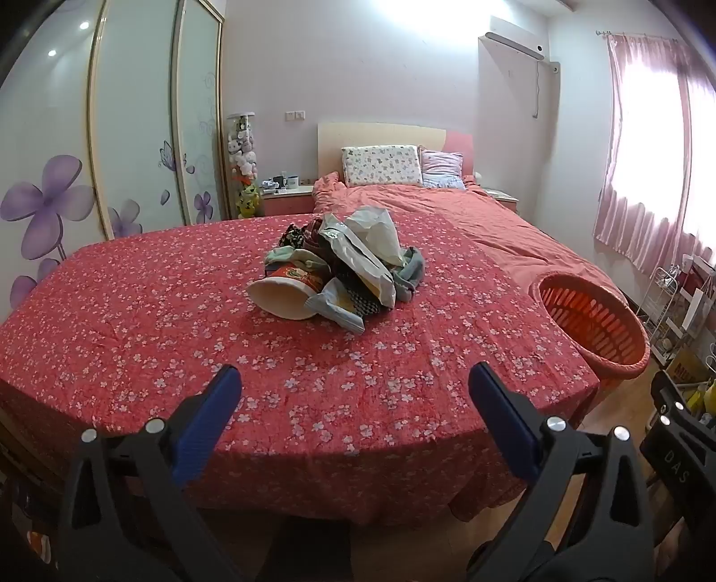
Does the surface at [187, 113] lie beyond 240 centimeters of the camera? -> No.
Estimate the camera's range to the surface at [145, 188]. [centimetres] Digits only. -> 101
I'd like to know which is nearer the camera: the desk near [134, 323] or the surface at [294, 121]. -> desk near [134, 323]
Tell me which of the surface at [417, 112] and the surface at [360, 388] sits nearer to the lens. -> surface at [360, 388]
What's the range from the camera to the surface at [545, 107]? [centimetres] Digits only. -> 202
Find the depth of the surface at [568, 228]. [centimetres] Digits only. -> 224
